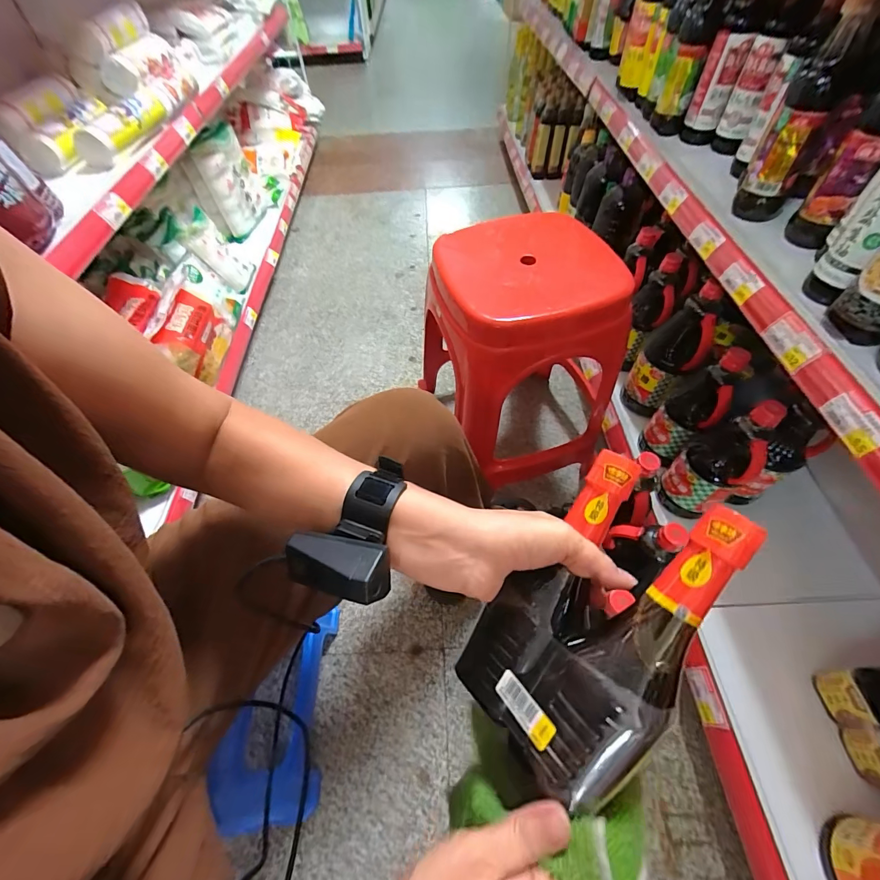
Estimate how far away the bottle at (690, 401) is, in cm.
69.1
